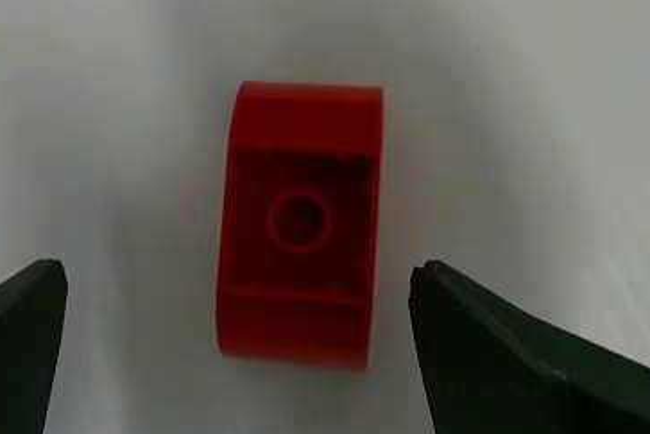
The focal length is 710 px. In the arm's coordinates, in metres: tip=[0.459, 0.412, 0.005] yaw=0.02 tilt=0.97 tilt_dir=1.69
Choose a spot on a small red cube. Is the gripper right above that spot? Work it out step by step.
Small red cube: pixel (301, 185)
Spot straight below the gripper: (236, 277)
Gap right in the image ≈ 0.014 m
Gap up in the image ≈ 0.020 m
Image right, in the arm's axes = (cos(yaw), sin(yaw)) = (cos(0.02), sin(0.02)) = (1.000, 0.020)
Image up, in the arm's axes = (-sin(yaw), cos(yaw)) = (-0.020, 1.000)
Move = gap right × image right + gap up × image up = 0.014 × (1.000, 0.020) + 0.020 × (-0.020, 1.000) = (0.014, 0.020) m
New position = tip + move = (0.459, 0.412) + (0.014, 0.020) = (0.473, 0.432) m
Length of the move = √(0.014² + 0.020²) = 0.024 m
Lined up (within 0.02 m)? 0.024 ≥ 0.02, so no
